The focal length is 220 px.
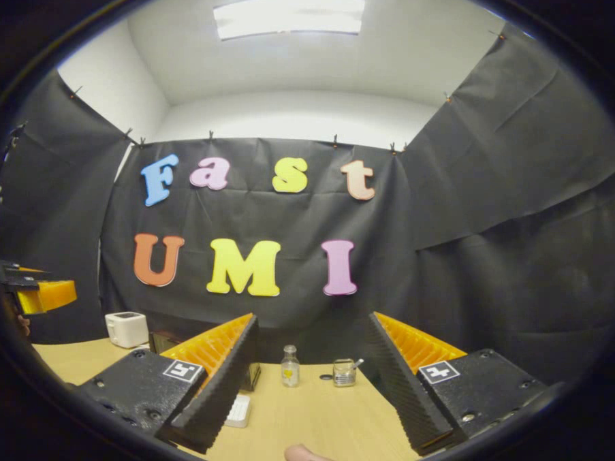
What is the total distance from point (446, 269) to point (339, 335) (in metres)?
0.609

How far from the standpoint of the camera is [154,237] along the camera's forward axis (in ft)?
2.990

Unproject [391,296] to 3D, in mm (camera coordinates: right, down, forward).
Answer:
(414, 372, 979)

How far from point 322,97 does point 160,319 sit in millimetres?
2538

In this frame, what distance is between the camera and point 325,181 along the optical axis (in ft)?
3.836

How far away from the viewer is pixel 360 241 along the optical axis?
3.471 ft

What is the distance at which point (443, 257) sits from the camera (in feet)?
2.731

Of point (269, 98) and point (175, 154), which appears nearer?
point (175, 154)

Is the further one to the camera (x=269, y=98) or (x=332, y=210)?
(x=269, y=98)

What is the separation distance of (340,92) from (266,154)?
5.293ft

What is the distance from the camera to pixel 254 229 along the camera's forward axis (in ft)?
3.417

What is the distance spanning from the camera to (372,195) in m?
1.148

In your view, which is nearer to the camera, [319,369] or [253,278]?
[319,369]

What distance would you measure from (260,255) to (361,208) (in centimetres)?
59.3

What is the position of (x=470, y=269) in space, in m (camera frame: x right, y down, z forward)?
(0.630, 0.170, 0.657)

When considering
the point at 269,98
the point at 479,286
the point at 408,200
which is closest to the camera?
the point at 479,286

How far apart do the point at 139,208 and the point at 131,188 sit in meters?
0.151

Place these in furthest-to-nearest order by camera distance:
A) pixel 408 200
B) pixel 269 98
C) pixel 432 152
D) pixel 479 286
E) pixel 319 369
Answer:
pixel 269 98 → pixel 408 200 → pixel 432 152 → pixel 319 369 → pixel 479 286

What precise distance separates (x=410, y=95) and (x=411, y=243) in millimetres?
2284

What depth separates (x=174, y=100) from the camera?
1.739m

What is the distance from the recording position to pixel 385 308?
0.964m

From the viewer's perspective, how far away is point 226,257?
980mm

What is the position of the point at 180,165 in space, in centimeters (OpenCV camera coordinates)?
(-70.8, -40.8, 101.9)
